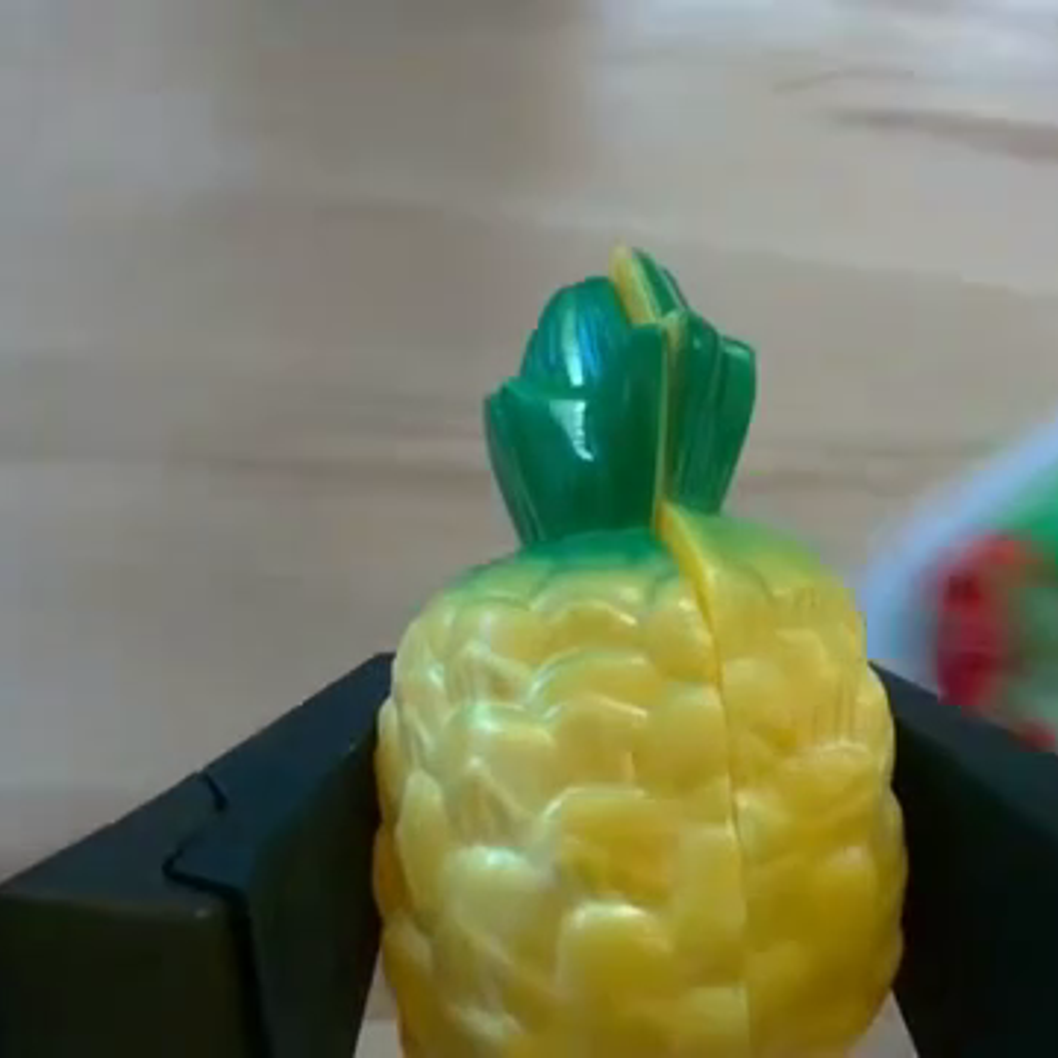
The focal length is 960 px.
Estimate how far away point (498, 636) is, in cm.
7.8
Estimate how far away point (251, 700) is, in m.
0.211
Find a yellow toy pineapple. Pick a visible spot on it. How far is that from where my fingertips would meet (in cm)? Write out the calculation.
Where the fingertips would meet: pixel (633, 703), depth ~ 11.0 cm
Yellow toy pineapple: pixel (642, 768), depth ~ 7.1 cm
Ahead = object depth - fingertip depth = 7.1 - 11.0 = -3.9 cm
Right of the fingertips ~ -0.3 cm
Down from the fingertips ~ -0.2 cm
Total distance = sqrt(ahead**2 + right**2 + down**2) = sqrt((-3.9)**2 + (-0.3)**2 + (-0.2)**2) = 3.9 cm
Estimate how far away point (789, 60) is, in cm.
28.0
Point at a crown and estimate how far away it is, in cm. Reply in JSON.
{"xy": [627, 398], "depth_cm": 8.9}
